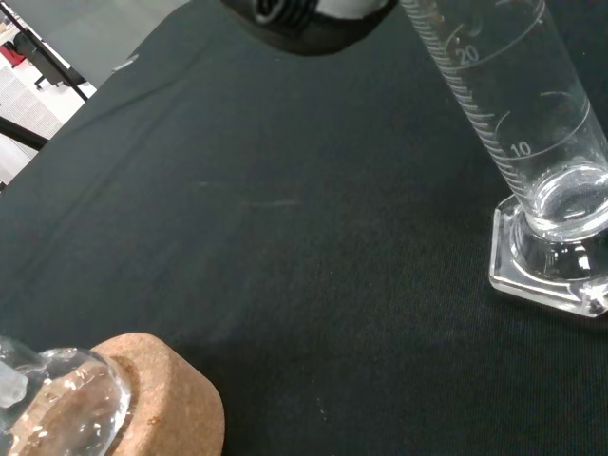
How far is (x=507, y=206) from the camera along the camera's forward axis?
190 mm

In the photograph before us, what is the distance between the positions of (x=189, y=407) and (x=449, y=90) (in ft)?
0.597

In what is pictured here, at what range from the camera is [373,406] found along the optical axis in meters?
0.169

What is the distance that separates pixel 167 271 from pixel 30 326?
0.109m

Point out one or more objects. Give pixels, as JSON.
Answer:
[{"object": "clear glass graduated cylinder", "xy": [532, 134]}, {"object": "cork ring", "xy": [157, 394]}]

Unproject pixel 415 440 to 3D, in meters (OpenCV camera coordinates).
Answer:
(0.029, 0.056, 0.154)

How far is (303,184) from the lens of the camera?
0.285 meters

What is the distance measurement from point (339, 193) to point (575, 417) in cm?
14.7

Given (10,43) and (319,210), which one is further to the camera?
(10,43)

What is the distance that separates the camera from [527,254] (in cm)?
17.0

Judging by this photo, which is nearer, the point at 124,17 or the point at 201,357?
the point at 201,357

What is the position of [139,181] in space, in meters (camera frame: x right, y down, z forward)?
(-0.122, -0.034, 0.426)

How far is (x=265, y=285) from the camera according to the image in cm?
24.3

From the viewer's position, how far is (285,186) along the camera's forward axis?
29.5 centimetres

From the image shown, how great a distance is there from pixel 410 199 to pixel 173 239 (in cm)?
15.0

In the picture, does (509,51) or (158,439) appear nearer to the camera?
(509,51)

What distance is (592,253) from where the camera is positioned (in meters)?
0.155

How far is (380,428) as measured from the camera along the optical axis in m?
0.163
